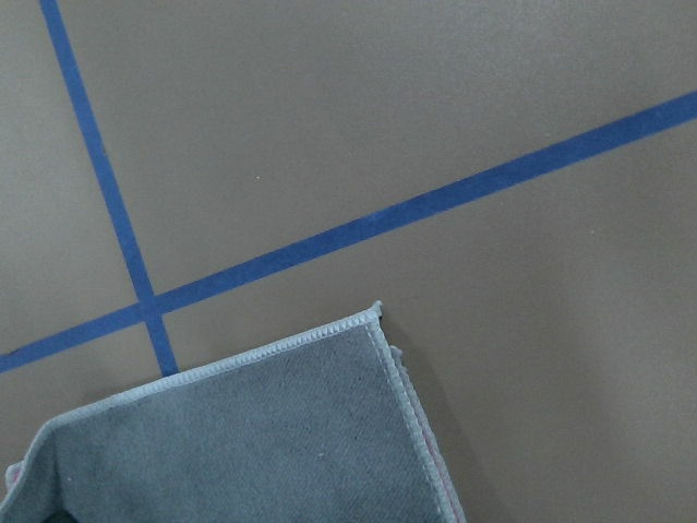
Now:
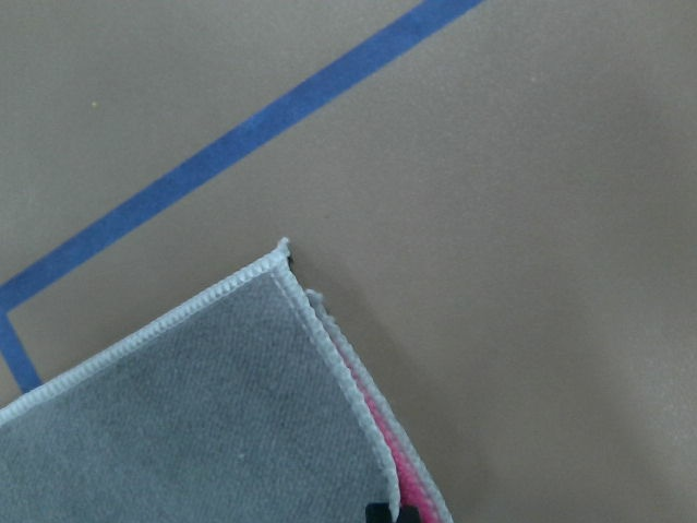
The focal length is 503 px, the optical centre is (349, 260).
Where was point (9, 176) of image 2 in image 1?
[183, 215]
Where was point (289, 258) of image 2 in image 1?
[380, 317]
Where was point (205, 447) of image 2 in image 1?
[294, 445]
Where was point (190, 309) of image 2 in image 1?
[301, 340]
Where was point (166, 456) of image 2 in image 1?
[263, 446]
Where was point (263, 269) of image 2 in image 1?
[360, 321]
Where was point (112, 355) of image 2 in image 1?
[237, 362]
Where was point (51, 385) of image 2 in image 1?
[186, 375]
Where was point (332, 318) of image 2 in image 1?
[405, 368]
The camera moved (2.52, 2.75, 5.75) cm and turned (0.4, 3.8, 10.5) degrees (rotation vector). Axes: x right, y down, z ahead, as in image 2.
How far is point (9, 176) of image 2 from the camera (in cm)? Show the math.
In image 1: (183, 215)
Lens distortion: small
With the camera's turn undone = (183, 215) rotated by (-0.4, -3.8, -10.5) degrees = (140, 252)
Parallax in x = 140 - 9 = 131 px
Pixels from centre = 140 - 349 = -209 px
Depth = (focal length × move right - pixels from centre × move ahead) / parallax = (503 × 2.52 - (-209) × 5.75) / 131 = (1267.56 - (-1201.75)) / 131 = 2469.31 / 131 = 18.8 cm
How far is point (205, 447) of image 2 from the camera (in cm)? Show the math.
In image 1: (294, 445)
Lens distortion: small
With the camera's turn undone = (294, 445) rotated by (-0.4, -3.8, -10.5) degrees = (295, 460)
Parallax in x = 295 - 205 = 90 px
Pixels from centre = 295 - 349 = -54 px
Depth = (focal length × move right - pixels from centre × move ahead) / parallax = (503 × 2.52 - (-54) × 5.75) / 90 = (1267.56 - (-310.5)) / 90 = 1578.06 / 90 = 17.5 cm
